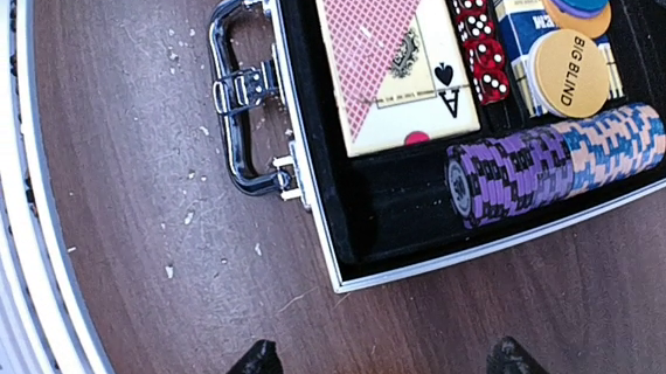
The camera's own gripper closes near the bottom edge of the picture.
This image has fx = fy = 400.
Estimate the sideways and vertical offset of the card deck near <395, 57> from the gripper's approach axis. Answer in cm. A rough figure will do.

Right: 1 cm, then up: 5 cm

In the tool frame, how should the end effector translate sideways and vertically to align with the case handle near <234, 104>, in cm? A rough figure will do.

Left: 7 cm, then up: 3 cm

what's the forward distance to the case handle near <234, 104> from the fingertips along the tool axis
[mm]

116 mm

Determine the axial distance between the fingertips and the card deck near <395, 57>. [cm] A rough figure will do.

12 cm

